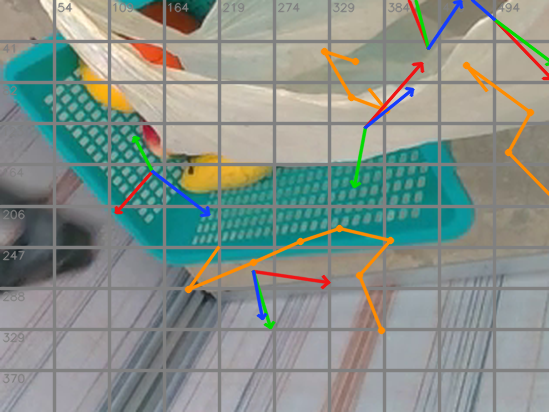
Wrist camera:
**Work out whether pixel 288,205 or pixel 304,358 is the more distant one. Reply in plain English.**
Pixel 304,358 is further.

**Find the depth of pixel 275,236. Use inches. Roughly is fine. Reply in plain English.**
Pixel 275,236 sits about 24 in away.

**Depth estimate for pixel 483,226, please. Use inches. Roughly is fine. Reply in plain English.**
Its depth is about 25 in.

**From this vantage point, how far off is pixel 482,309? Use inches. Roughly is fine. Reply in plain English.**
Approximately 27 in.

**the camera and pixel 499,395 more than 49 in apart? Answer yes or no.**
no

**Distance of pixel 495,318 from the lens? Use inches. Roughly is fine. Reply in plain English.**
It's roughly 26 in from the lens.

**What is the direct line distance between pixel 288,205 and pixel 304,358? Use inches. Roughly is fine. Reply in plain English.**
Just about 9 in.

